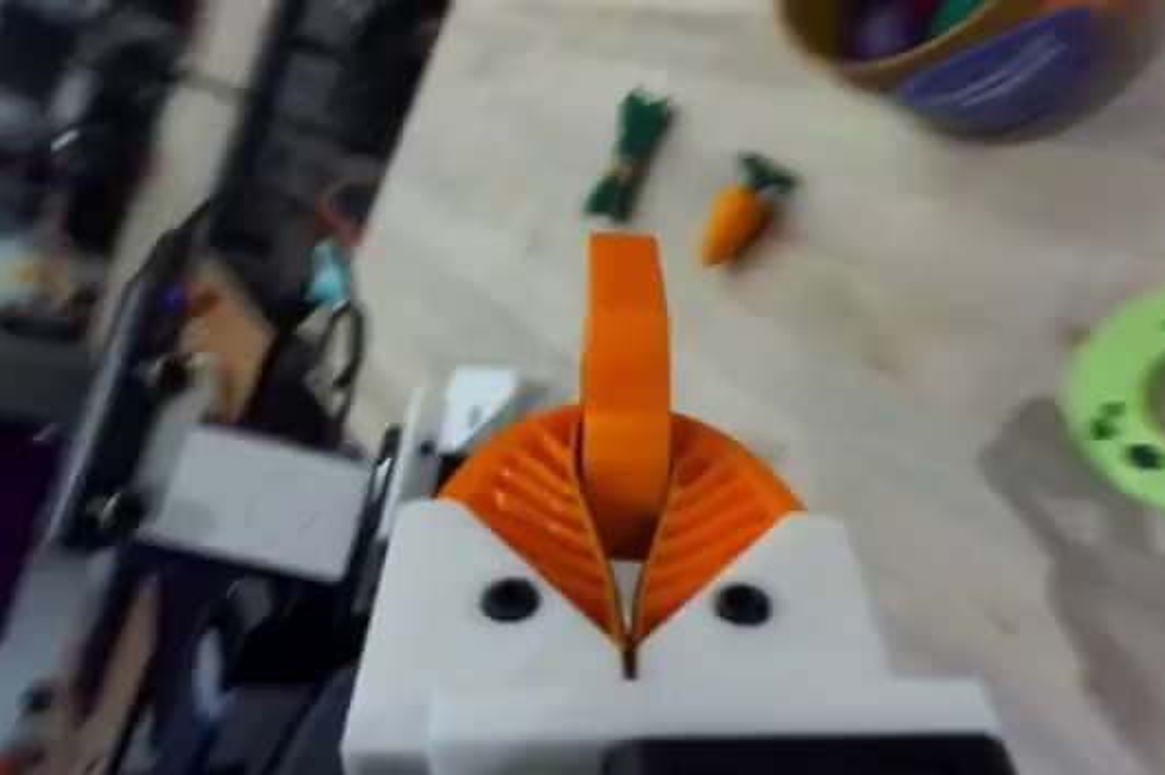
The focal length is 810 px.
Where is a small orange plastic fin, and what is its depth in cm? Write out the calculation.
Location: (624, 450)
Edge pixels: (582, 396), (670, 396)
Size in the image = 670 − 582 = 88 px
Actual size ≈ 1.9 cm
Distance from the camera = focal length × actual size / size in the image = 810 × 1.9 / 88 = 17.5 cm
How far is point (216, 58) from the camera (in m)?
2.10
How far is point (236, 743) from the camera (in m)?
0.46
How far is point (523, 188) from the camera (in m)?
0.72
